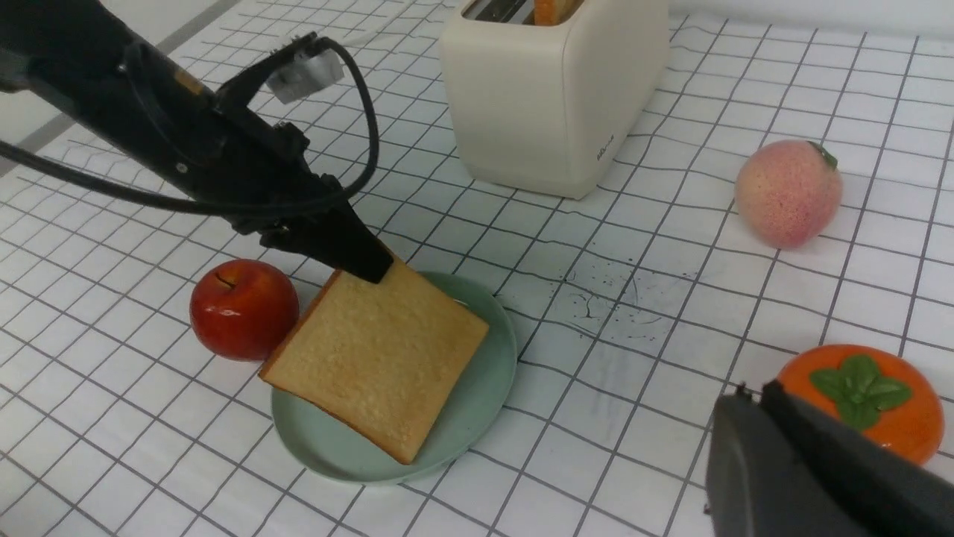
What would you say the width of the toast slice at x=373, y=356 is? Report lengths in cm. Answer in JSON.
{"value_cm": 11.3}

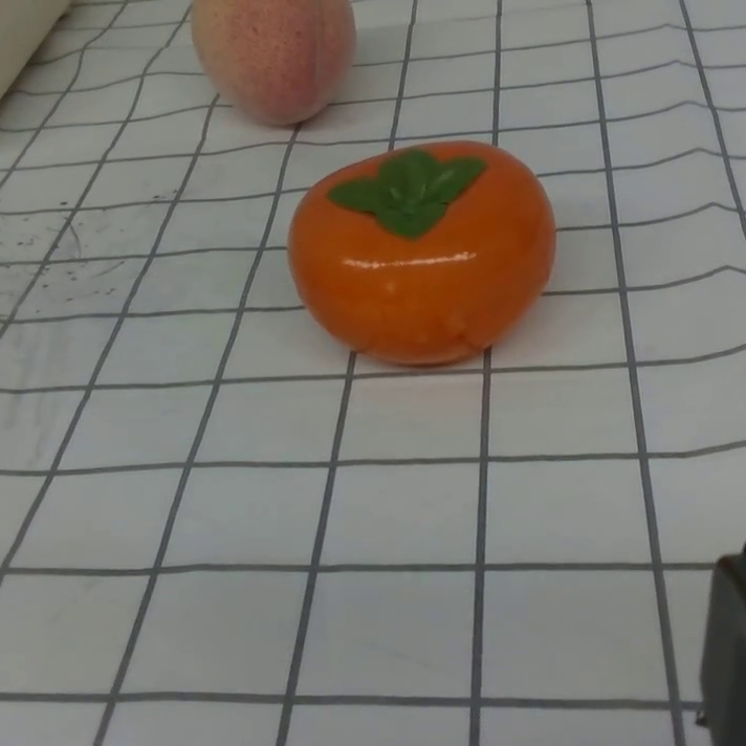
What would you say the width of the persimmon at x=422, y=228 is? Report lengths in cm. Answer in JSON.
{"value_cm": 8.4}

